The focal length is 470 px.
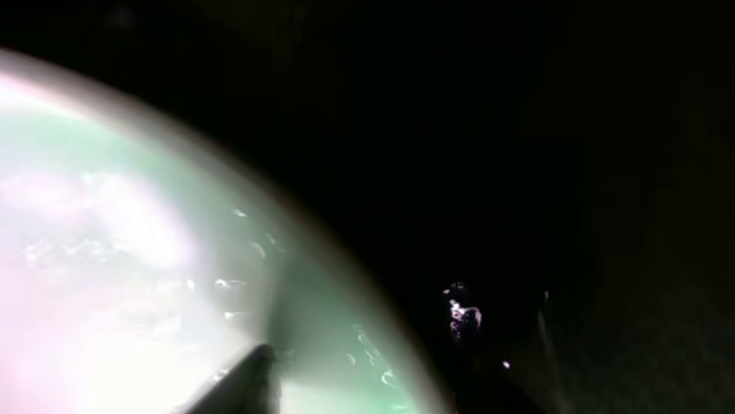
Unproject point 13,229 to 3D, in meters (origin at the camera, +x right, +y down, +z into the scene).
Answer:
(-0.082, 0.005, 0.105)

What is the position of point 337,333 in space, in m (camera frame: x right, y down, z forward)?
(-0.007, 0.027, 0.100)

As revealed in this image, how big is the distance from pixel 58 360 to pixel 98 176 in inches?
2.19

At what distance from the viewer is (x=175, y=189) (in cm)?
9.4

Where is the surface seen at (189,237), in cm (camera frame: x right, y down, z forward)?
(-3.8, 0.6, 9.8)

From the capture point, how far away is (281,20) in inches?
3.06

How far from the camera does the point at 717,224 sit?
8.0 centimetres

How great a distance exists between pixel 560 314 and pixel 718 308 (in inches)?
1.09

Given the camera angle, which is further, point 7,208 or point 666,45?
point 7,208

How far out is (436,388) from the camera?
10.1 cm

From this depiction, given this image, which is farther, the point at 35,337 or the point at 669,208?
the point at 35,337

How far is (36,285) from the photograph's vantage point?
0.11 m

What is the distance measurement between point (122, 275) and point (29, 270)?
2.5 centimetres

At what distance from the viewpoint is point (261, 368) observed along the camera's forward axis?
0.277 ft

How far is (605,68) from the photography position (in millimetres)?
74

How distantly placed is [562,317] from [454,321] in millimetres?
21

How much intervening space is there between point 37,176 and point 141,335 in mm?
42

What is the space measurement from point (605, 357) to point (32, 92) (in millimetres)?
126

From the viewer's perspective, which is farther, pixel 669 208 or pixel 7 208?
pixel 7 208

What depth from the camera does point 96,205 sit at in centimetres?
9.9

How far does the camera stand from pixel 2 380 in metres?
0.12
